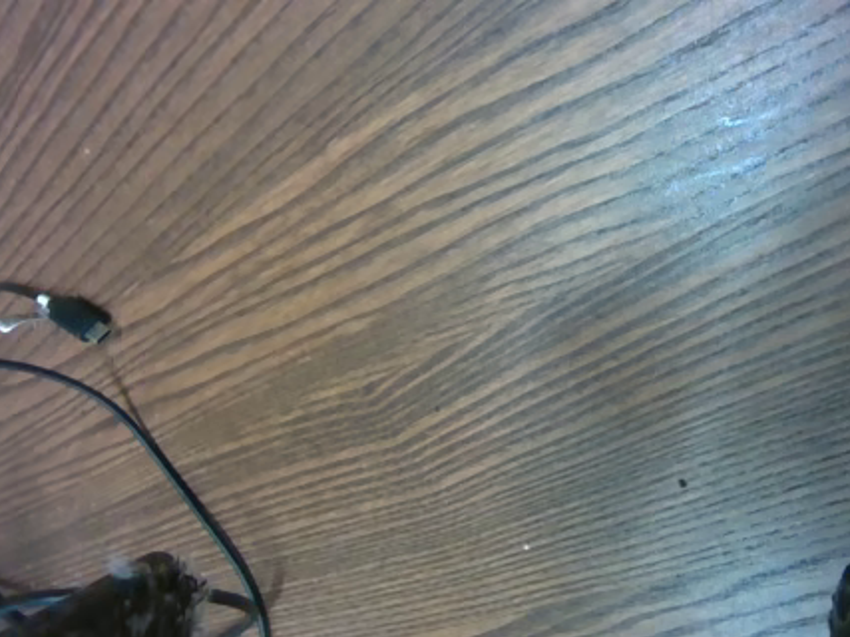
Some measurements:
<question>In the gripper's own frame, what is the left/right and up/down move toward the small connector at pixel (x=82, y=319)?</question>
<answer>left: 7.1 in / down: 1.0 in</answer>
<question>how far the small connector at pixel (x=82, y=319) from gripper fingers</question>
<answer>9.8 in</answer>
